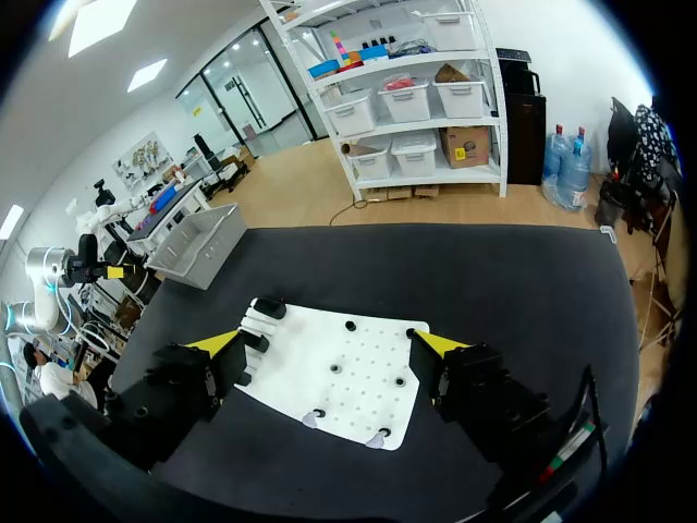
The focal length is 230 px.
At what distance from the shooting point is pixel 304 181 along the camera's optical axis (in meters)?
2.489

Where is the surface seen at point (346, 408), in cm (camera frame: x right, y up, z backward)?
(1.3, -17.6, -22.1)

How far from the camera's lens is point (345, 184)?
210.0 centimetres

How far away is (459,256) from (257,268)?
0.383 meters

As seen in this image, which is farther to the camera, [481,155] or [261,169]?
[261,169]

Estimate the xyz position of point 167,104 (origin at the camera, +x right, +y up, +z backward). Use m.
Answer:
(-3.425, 3.069, -2.977)

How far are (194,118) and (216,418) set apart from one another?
5.361 m

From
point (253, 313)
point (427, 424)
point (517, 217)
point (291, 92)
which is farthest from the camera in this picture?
point (291, 92)

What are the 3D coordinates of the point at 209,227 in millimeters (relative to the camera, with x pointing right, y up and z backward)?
(-420, 91, -689)

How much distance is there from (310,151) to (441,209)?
233.0 centimetres

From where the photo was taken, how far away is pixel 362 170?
163.3 centimetres

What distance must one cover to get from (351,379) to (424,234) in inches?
9.79

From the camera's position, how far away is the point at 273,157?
3.689 meters

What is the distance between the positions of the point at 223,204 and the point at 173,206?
1.764m

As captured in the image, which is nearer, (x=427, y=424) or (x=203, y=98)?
(x=427, y=424)

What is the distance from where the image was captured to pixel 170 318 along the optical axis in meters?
0.476

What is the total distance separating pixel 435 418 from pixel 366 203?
171.5cm

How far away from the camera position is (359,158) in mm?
1532

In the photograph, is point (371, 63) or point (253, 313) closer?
point (253, 313)

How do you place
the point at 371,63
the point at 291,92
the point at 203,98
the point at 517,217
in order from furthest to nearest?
the point at 203,98 > the point at 291,92 > the point at 517,217 > the point at 371,63

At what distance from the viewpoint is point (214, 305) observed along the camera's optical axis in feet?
1.452

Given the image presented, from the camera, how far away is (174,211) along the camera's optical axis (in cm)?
141.3

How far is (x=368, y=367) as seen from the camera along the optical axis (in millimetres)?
247
